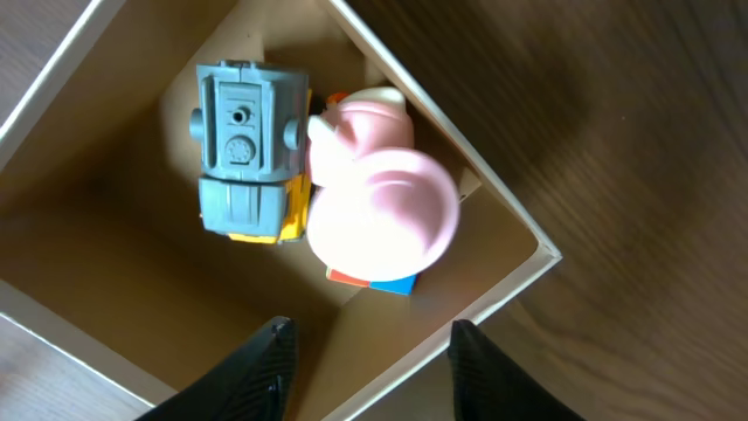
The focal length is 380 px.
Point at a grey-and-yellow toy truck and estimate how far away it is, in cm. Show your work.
Pixel: (248, 122)
Opposite edges: (203, 152), (305, 151)
Size in the image = √((305 - 203)² + (152 - 151)²) = 102 px
True size ≈ 4.6 cm
Depth = focal length · true size / size in the image = 380 · 4.6 / 102 = 17.1 cm
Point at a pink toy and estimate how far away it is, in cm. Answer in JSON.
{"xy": [386, 208], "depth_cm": 15.9}
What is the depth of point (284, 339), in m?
0.093
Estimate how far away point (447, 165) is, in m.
0.245
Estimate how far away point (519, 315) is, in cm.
29.0
